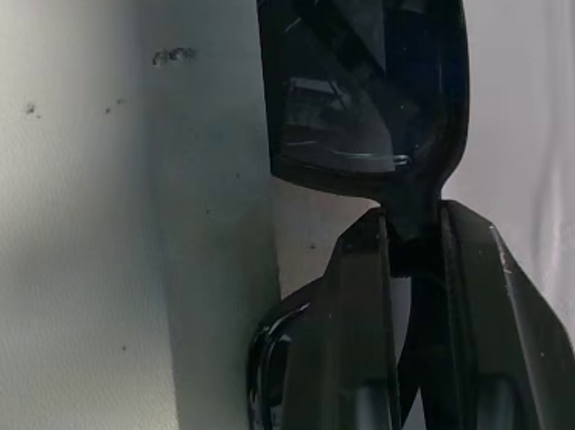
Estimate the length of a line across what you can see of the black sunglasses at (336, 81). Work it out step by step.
Real span ≈ 4.4 cm
Edge pixels: (265, 87), (468, 70)
Apparent span = √((468 - 265)² + (87 - 70)²) = 204 px
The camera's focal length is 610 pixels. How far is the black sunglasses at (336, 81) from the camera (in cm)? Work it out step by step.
Distance from the camera = focal length · real span / apparent span = 610 · 4.4 / 204 = 13.2 cm
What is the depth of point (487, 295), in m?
0.10
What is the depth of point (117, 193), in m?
0.14
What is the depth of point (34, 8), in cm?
12.8
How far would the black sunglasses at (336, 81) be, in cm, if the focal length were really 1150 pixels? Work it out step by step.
Distance from the camera = focal length · real span / apparent span = 1150 · 4.4 / 204 = 24.8 cm
